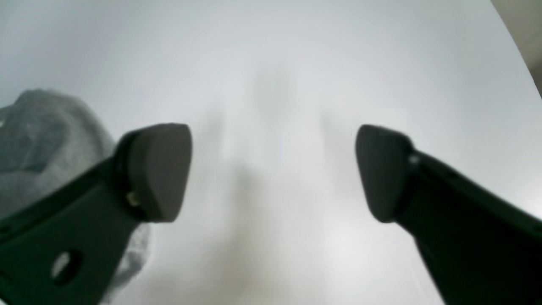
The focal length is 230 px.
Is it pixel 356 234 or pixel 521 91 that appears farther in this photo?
pixel 521 91

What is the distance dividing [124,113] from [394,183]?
21.7 centimetres

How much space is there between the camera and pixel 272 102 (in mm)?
231

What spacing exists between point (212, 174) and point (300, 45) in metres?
0.179

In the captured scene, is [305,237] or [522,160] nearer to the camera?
[305,237]

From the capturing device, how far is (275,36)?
0.869ft

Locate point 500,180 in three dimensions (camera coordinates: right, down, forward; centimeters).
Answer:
(24.5, 3.0, 24.5)

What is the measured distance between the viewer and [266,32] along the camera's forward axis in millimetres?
266

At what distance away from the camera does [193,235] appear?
17.8cm

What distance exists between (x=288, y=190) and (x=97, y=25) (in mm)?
253

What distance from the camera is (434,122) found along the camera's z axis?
25.8 cm

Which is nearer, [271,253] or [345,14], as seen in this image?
[271,253]

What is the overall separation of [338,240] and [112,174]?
0.576 ft

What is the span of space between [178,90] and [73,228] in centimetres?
18.9

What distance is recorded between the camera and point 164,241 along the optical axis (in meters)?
0.174

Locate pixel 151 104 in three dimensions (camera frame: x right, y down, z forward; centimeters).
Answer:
(-10.9, -4.4, 21.0)

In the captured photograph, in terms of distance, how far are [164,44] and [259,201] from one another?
0.186 metres

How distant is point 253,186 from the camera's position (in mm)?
198

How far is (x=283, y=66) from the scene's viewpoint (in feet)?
0.823

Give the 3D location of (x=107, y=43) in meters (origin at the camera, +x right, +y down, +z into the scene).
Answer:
(-0.162, -0.108, 0.227)

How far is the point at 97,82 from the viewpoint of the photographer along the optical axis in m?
0.210
